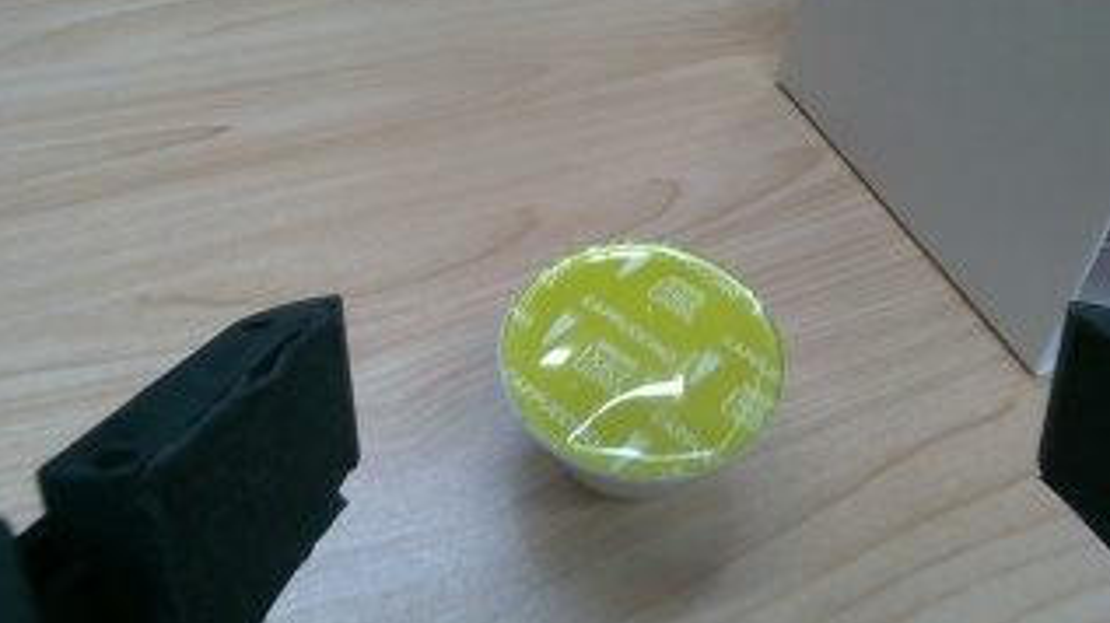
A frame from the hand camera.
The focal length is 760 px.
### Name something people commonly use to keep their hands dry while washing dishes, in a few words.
Rubber gloves

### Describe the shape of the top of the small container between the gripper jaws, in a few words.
Round, like a disc

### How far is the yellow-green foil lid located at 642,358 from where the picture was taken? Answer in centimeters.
13.9 cm

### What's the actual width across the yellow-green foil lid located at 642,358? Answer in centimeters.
5.2 cm

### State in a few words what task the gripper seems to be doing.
Picking up a coffee capsule

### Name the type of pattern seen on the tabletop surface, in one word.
Woodgrain

